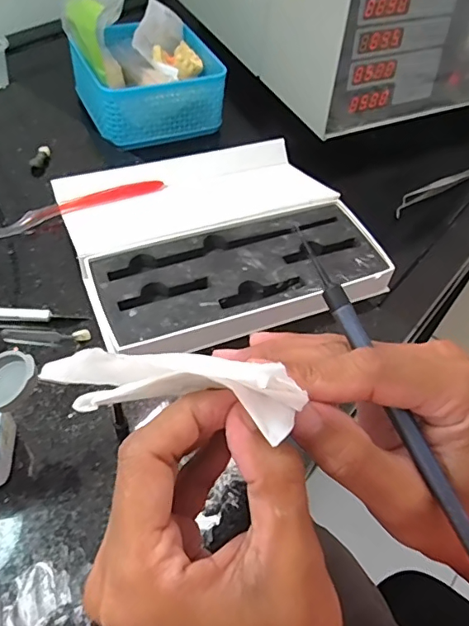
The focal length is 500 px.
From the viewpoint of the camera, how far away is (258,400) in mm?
168

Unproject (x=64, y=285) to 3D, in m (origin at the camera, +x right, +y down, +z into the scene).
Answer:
(-0.123, -0.020, 0.365)

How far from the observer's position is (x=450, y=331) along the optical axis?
51.64 inches

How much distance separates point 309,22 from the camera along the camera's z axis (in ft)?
1.517

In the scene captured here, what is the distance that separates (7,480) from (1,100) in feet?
1.360

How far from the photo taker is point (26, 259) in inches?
14.83

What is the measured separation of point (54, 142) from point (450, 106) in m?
0.423

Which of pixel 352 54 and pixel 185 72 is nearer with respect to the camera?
pixel 352 54

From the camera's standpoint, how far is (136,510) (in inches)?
6.11

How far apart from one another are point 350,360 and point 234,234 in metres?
0.225

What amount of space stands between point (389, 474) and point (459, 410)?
1.37 inches

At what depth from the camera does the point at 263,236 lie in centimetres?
38.7

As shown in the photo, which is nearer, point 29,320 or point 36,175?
point 29,320

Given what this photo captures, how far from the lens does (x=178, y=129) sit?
514 mm

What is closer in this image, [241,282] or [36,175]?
[241,282]

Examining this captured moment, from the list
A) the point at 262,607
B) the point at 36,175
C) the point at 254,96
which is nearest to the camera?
the point at 262,607

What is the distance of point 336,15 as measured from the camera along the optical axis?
42.9cm

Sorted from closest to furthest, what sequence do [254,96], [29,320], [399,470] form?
[399,470], [29,320], [254,96]

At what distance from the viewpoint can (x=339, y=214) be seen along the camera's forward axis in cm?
41.0

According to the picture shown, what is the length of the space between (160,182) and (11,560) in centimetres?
30.5

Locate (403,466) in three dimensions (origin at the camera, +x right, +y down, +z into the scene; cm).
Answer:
(6.2, 5.6, 18.5)

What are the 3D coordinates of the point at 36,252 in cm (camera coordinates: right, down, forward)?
(-15.0, -4.6, 38.1)
